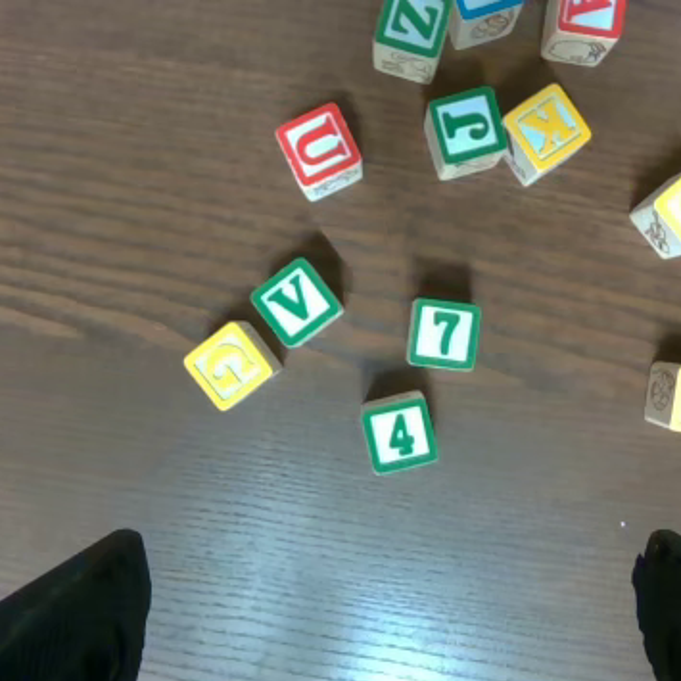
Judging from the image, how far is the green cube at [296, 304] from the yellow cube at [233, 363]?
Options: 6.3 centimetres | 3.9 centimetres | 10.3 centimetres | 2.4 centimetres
3.9 centimetres
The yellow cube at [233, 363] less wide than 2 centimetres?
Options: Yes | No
No
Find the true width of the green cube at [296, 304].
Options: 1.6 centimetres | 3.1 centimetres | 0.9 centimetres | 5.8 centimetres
3.1 centimetres
